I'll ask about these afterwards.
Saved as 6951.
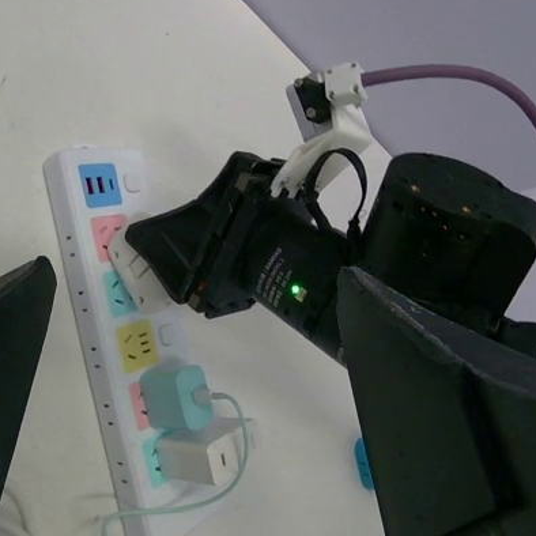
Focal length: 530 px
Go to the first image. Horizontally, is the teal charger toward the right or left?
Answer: Left.
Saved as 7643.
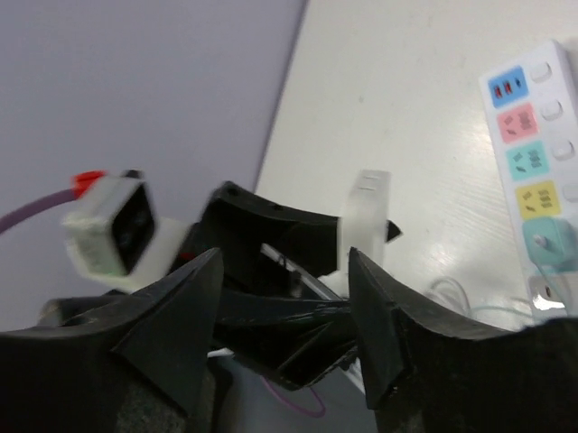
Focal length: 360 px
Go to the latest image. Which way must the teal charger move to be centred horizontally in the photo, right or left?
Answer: Left.
